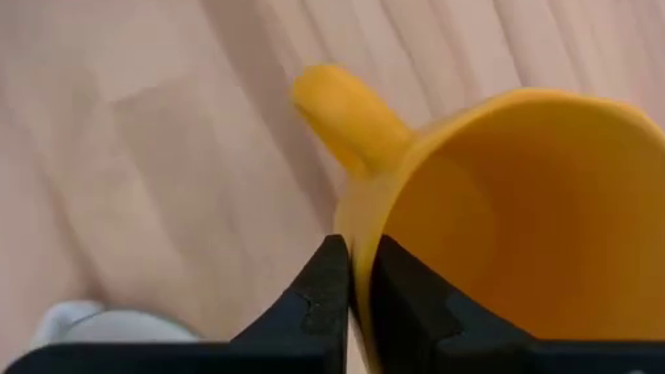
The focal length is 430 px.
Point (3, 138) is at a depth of 8.6 inches.
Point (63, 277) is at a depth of 9.0 inches.
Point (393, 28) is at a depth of 8.9 inches.
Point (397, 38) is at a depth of 8.9 inches.
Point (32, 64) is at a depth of 8.5 inches.
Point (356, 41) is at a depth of 8.9 inches.
